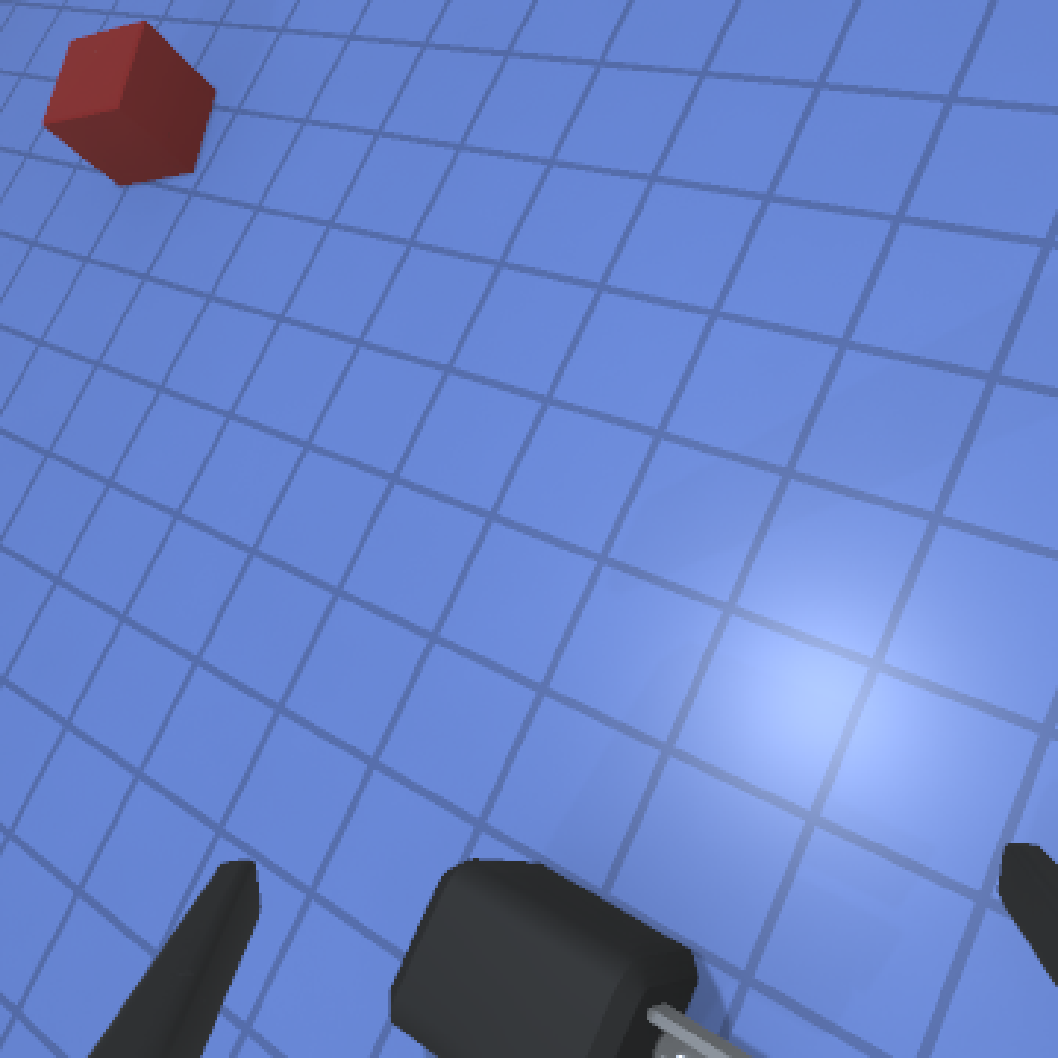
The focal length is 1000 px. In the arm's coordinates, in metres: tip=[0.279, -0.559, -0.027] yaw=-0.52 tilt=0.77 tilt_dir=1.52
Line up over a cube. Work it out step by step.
Cube: at (130, 104)
Spot straight below the gripper: (686, 879)
Gap right in the picture ≈ -0.126 m
Gap up in the picture ≈ 0.186 m
Picture right, in the arm's axes = (cos(yaw), sin(yaw)) = (cos(-0.52), sin(-0.52)) = (0.868, -0.497)
Picture up, in the arm's axes = (-sin(yaw), cos(yaw)) = (0.497, 0.868)
Move = gap right × picture right + gap up × picture up = -0.126 × (0.868, -0.497) + 0.186 × (0.497, 0.868) = (-0.017, 0.224) m
New position = tip + move = (0.279, -0.559) + (-0.017, 0.224) = (0.262, -0.335) m
Length of the move = √((-0.017)² + 0.224²) = 0.225 m
Lined up to begin with (within 0.02 m)? 0.225 ≥ 0.02, so no
